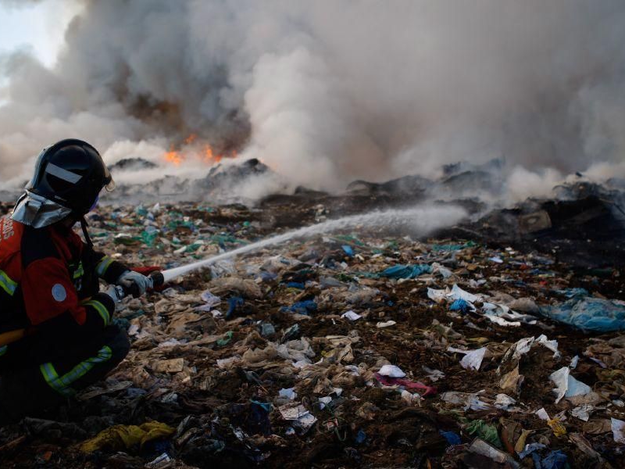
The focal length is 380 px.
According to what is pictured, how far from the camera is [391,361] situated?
3287mm

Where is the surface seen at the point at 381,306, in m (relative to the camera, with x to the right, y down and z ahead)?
(0.83, 0.87, 4.60)

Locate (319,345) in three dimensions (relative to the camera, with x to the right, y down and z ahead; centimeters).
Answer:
(7, 102, 353)

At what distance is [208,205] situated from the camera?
12.8 meters

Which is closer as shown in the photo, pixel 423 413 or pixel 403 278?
pixel 423 413

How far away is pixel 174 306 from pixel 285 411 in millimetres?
2397

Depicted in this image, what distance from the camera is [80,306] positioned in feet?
6.33

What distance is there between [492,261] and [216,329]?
18.6 ft

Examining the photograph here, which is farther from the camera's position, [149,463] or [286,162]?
[286,162]

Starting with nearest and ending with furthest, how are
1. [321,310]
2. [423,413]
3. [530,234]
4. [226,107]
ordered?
[423,413]
[321,310]
[530,234]
[226,107]

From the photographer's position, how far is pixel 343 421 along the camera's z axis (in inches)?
90.9

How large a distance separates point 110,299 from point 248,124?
22.5m

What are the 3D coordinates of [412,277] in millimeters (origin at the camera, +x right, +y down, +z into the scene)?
(1572, 681, 6010)

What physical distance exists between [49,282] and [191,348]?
67.9 inches

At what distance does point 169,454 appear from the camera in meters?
1.94

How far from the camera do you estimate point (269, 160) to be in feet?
58.9

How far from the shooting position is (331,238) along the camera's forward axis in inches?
319

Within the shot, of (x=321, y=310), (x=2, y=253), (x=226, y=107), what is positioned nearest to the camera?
(x=2, y=253)

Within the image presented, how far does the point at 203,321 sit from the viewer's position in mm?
3887

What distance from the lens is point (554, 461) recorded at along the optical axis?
207 centimetres

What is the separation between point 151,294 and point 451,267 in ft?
16.3

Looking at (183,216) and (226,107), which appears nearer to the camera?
(183,216)

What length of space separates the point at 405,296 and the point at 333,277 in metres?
1.08
